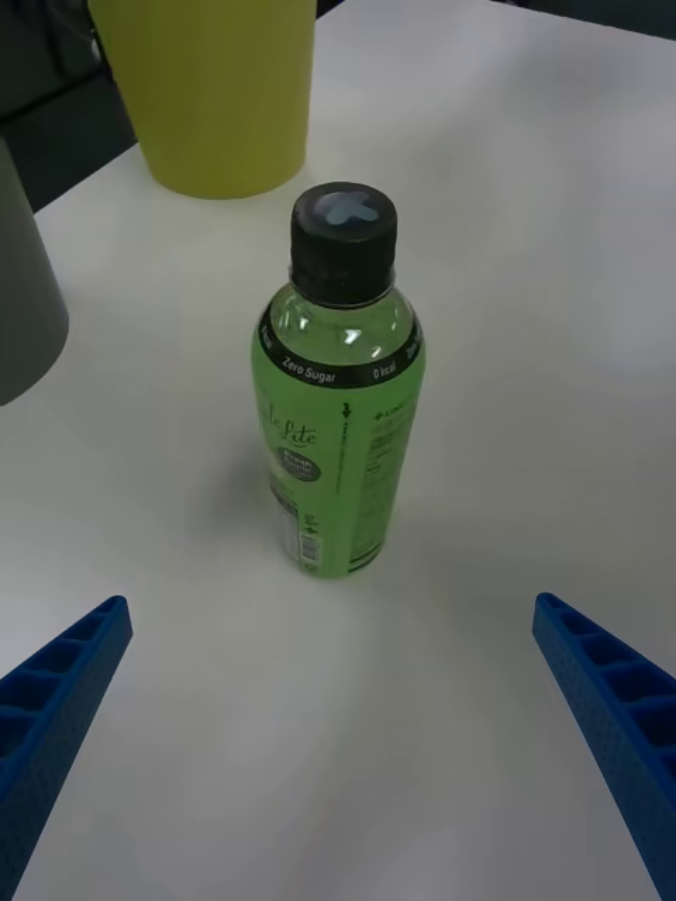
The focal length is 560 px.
[request] Tell me if the plastic bottle at column 340, row 407 is wider than 50mm. Answer yes or no.
[reply] yes
[request] I'd like the distance from the camera to the plastic bottle at column 340, row 407. In millimetres, please.
[reply] about 182mm
[request] Give the depth of the green bin at column 211, row 92 relative to the camera. In millimetres, please.
[reply] about 430mm
